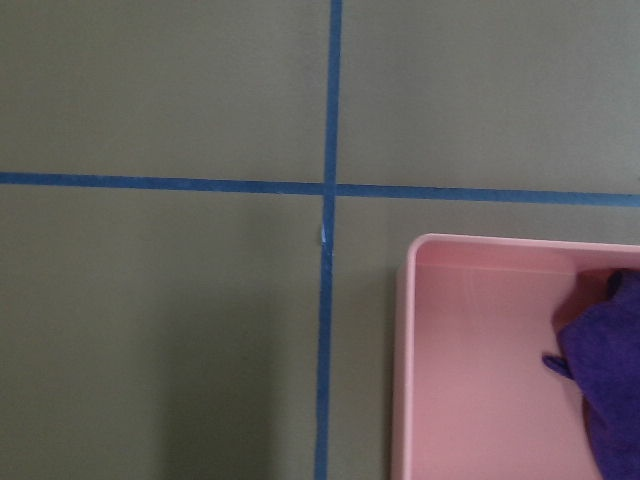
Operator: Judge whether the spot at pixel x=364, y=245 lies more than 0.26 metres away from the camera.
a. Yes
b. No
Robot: a.
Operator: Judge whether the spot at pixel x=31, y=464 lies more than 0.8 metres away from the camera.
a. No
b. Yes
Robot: a.
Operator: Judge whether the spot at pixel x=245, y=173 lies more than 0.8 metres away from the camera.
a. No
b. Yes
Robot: a.
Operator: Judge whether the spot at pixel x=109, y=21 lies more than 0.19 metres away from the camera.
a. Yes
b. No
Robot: a.
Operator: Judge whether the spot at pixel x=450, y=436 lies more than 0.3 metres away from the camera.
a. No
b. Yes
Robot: b.
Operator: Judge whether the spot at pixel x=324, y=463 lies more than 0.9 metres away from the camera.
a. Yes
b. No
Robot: b.
